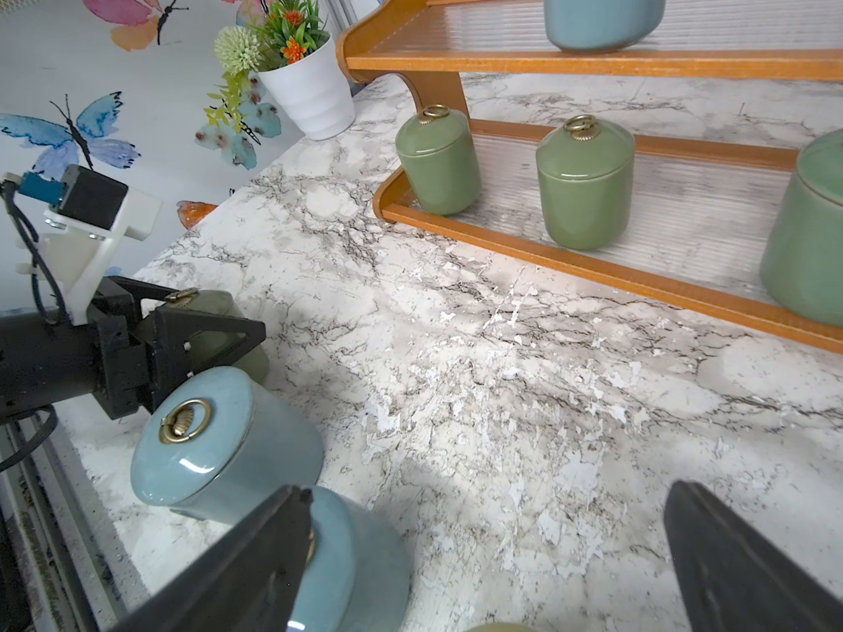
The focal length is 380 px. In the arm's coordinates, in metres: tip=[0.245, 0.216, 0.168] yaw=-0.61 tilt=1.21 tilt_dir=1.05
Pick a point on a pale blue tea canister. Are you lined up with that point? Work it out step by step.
Pale blue tea canister: at (229, 444)
Going straight down, the gripper lands at: (553, 593)
Error right in the image ≈ -0.171 m
Error up in the image ≈ 0.059 m
Image right, in the arm's axes = (cos(yaw), sin(yaw)) = (cos(-0.61), sin(-0.61)) = (0.820, -0.573)
Image up, in the arm's axes = (-sin(yaw), cos(yaw)) = (0.573, 0.820)
Move = error right × image right + error up × image up = -0.171 × (0.820, -0.573) + 0.059 × (0.573, 0.820) = (-0.106, 0.146) m
Target = tip + move = (0.245, 0.216) + (-0.106, 0.146) = (0.139, 0.362) m
Length of the move = √((-0.106)² + 0.146²) = 0.180 m
Lined up (within 0.02 m)? 0.180 ≥ 0.02, so no
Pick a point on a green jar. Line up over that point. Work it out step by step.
Green jar: at (436, 149)
Going straight down, the gripper lands at: (553, 593)
Error right in the image ≈ -0.060 m
Error up in the image ≈ 0.296 m
Image right, in the arm's axes = (cos(yaw), sin(yaw)) = (cos(-0.61), sin(-0.61)) = (0.820, -0.573)
Image up, in the arm's axes = (-sin(yaw), cos(yaw)) = (0.573, 0.820)
Move = error right × image right + error up × image up = -0.060 × (0.820, -0.573) + 0.296 × (0.573, 0.820) = (0.120, 0.277) m
Target = tip + move = (0.245, 0.216) + (0.120, 0.277) = (0.365, 0.493) m
Length of the move = √(0.120² + 0.277²) = 0.302 m
Lined up before the move (within 0.02 m)? 0.302 ≥ 0.02, so no
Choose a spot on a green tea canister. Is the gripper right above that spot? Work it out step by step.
Green tea canister: at (587, 151)
Going straight down, the gripper lands at: (553, 593)
Error right in the image ≈ 0.062 m
Error up in the image ≈ 0.230 m
Image right, in the arm's axes = (cos(yaw), sin(yaw)) = (cos(-0.61), sin(-0.61)) = (0.820, -0.573)
Image up, in the arm's axes = (-sin(yaw), cos(yaw)) = (0.573, 0.820)
Move = error right × image right + error up × image up = 0.062 × (0.820, -0.573) + 0.230 × (0.573, 0.820) = (0.183, 0.153) m
Target = tip + move = (0.245, 0.216) + (0.183, 0.153) = (0.428, 0.369) m
Length of the move = √(0.183² + 0.153²) = 0.239 m
Lined up (within 0.02 m)? 0.239 ≥ 0.02, so no
